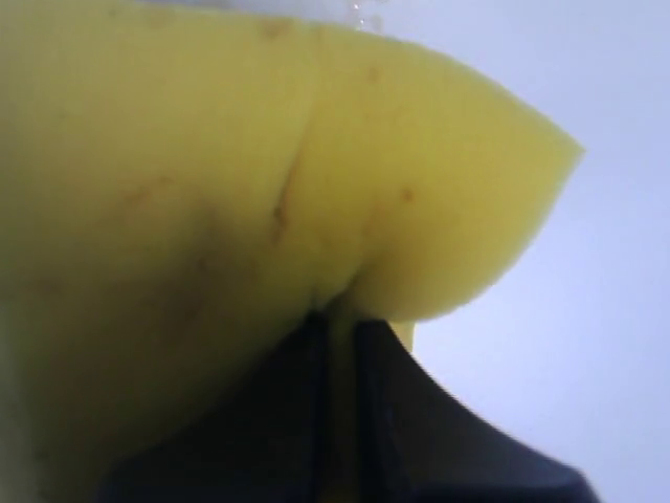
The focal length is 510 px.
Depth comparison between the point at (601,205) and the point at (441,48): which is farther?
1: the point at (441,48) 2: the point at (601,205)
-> 2
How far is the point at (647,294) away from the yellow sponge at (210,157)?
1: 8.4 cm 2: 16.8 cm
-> 2
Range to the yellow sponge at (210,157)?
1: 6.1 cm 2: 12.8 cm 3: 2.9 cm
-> 2
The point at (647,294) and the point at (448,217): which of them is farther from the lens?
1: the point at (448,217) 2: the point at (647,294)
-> 2
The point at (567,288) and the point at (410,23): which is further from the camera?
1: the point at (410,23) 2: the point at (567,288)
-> 2
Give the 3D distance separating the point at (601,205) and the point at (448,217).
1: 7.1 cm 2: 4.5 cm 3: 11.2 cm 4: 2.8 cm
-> 1
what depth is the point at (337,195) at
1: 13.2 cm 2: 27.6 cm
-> 1
